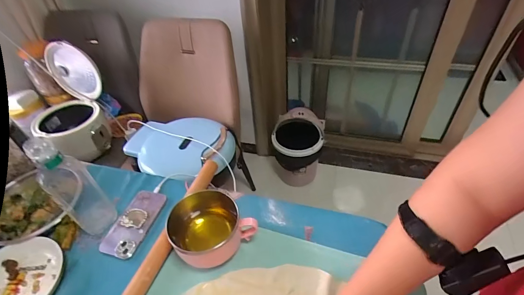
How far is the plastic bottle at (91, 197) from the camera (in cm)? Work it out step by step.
Opposite edges: (32, 136), (104, 232)
Physical size parallel to the image plane ~ 24.8 cm
Apparent size = sqrt((104 - 32)**2 + (232 - 136)**2) = 120 px
Focal length ~ 300 px
Depth = focal length * physical size / apparent size = 300 * 24.8 / 120 = 62.0 cm
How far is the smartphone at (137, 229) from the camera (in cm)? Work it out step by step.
Opposite edges: (154, 192), (111, 255)
Physical size parallel to the image plane ~ 17.0 cm
Apparent size = sqrt((154 - 111)**2 + (255 - 192)**2) = 76 px
Depth = focal length * physical size / apparent size = 300 * 17.0 / 76 = 67.1 cm
